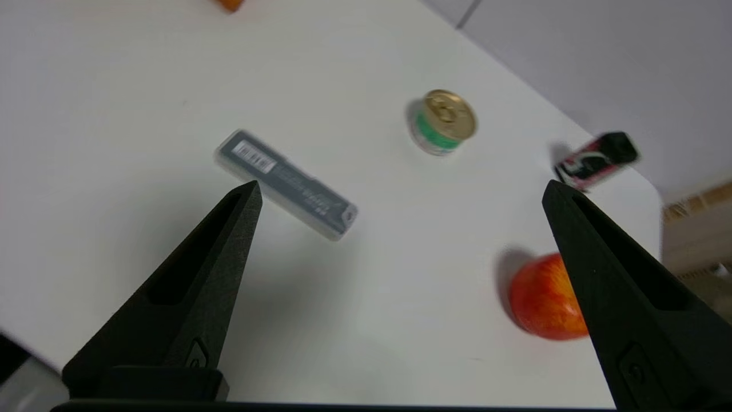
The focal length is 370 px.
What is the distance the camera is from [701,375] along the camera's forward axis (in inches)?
2.38

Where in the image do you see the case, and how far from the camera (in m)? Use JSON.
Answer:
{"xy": [285, 183], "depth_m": 0.310}

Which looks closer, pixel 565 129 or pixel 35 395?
pixel 35 395

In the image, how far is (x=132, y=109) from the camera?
0.305 metres

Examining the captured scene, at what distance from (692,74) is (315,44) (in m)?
0.440

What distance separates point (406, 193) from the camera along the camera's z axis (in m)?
0.370

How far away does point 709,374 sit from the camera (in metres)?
0.061

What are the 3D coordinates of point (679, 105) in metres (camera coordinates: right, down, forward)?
(0.389, -0.130, 0.461)

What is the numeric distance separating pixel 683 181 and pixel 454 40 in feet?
1.263

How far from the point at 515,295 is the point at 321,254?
181 mm

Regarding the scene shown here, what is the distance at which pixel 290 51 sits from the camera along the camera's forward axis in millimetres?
393

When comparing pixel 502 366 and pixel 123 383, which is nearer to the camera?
pixel 123 383

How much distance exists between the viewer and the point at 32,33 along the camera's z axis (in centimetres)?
30.3

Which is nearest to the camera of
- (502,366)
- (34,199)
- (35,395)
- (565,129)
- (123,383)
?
(123,383)

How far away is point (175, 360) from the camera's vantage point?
0.214 feet

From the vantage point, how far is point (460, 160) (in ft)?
1.361

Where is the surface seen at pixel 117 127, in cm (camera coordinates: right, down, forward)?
(-20.1, -6.5, 29.4)

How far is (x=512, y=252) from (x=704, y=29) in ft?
1.048
